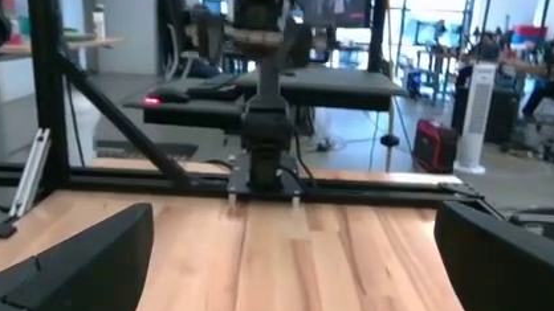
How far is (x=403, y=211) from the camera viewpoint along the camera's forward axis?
2.413 ft

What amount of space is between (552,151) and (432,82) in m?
1.439

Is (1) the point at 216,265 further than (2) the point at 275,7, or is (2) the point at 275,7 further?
(1) the point at 216,265

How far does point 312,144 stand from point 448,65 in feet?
7.437

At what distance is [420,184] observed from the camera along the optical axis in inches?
31.92

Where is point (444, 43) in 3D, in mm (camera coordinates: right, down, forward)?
(1970, -1328, 5085)

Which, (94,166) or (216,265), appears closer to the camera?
(216,265)

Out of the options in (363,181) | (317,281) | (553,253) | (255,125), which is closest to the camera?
(553,253)

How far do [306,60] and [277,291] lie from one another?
0.270m

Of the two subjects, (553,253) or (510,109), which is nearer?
(553,253)

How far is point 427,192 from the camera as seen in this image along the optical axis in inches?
30.68

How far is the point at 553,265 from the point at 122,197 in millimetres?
715

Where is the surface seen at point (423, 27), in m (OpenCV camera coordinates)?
(1.713, -1.508, 5.050)

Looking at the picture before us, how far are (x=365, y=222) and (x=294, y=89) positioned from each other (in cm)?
53.0

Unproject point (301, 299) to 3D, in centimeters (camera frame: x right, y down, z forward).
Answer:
(2.7, 16.0, 48.1)

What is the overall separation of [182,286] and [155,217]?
0.619 feet

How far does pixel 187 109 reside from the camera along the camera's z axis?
3.784 ft

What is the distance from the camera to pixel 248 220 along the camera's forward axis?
0.664m

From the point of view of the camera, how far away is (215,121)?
1.160 metres

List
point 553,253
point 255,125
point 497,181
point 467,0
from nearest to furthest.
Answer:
point 553,253, point 255,125, point 497,181, point 467,0

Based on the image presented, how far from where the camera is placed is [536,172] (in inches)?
142.52

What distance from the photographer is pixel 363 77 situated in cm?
132.5

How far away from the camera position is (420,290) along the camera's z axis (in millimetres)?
514
